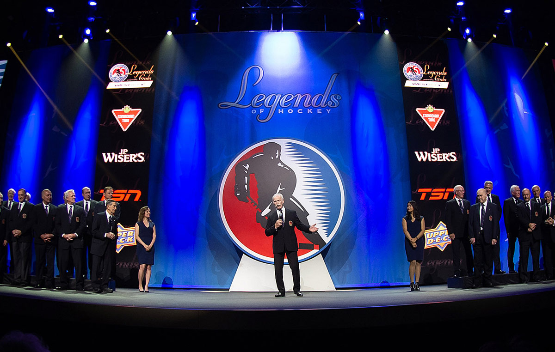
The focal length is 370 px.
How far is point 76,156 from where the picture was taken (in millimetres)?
7652

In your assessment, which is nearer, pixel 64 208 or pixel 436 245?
pixel 64 208

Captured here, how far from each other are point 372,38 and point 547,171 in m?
4.87

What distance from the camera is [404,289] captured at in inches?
246

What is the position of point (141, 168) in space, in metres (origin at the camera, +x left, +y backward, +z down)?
(2.69, -7.39, -0.15)

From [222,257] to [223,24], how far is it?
192 inches

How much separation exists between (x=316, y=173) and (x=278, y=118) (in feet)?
4.44

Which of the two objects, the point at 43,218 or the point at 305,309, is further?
the point at 43,218

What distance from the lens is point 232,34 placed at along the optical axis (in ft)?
25.6

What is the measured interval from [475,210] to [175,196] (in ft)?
17.6

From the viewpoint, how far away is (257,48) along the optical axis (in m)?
7.74

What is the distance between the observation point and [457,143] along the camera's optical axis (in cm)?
766

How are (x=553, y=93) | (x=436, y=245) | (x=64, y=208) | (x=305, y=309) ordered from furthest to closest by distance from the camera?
(x=553, y=93) → (x=436, y=245) → (x=64, y=208) → (x=305, y=309)

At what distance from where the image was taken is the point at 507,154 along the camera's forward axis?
26.0ft

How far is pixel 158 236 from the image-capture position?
23.5ft

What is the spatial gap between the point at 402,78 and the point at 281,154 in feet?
9.89

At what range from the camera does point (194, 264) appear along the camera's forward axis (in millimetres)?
7055

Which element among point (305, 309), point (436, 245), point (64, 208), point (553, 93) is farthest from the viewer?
point (553, 93)

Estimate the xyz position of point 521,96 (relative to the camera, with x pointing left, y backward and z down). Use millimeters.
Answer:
(-5458, -8352, -1778)

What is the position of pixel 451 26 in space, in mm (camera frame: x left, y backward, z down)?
(-3805, -8164, -3278)

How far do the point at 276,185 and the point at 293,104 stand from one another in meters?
1.71

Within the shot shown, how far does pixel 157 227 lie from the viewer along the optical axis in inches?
284
